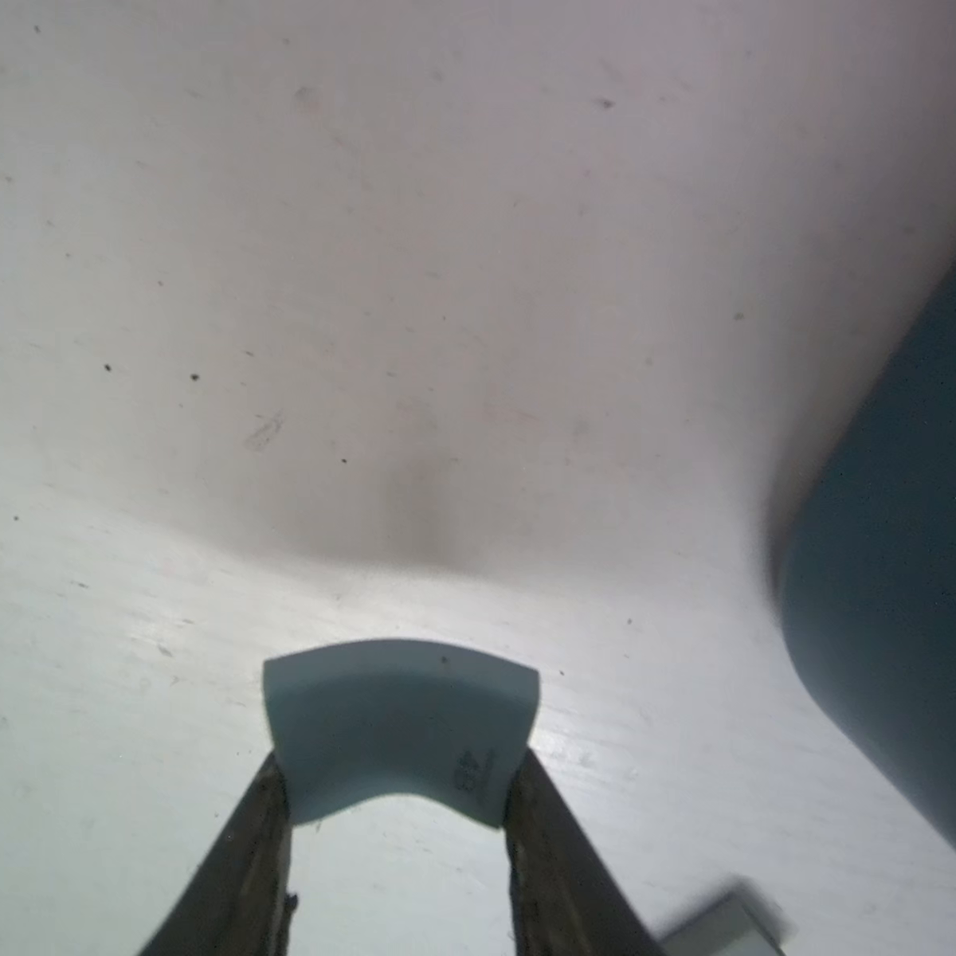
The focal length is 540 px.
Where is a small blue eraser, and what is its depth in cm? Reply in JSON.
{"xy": [388, 715], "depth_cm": 8.7}
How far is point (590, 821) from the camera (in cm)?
13.7
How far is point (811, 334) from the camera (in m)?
0.109
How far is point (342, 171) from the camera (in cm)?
10.3
